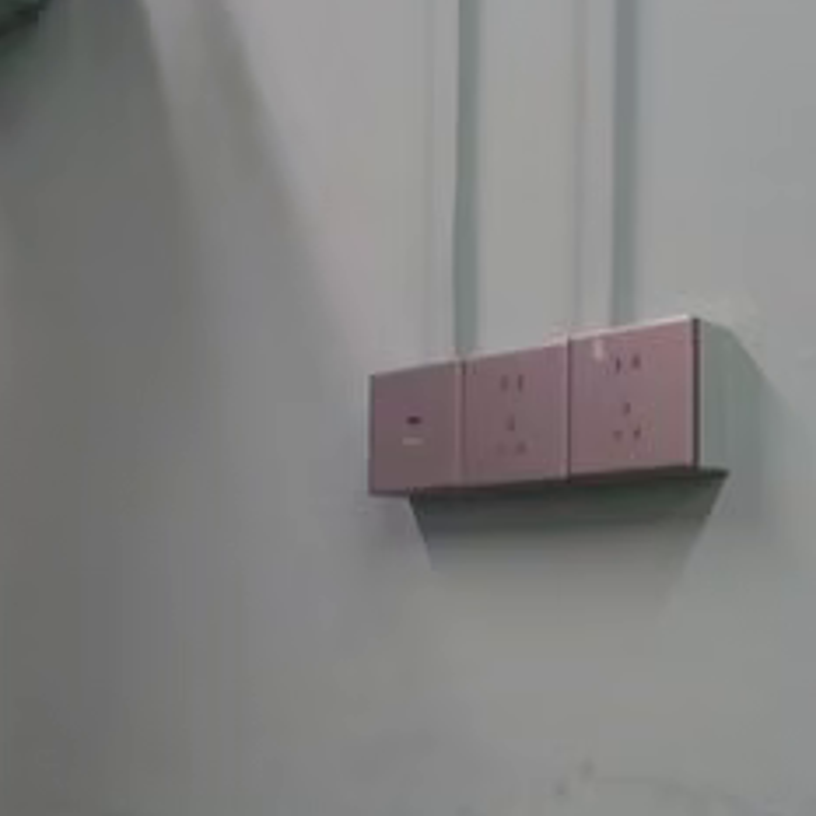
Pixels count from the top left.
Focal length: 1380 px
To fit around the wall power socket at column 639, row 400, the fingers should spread three inches.
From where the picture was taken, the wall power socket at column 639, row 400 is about thirty-one inches away.
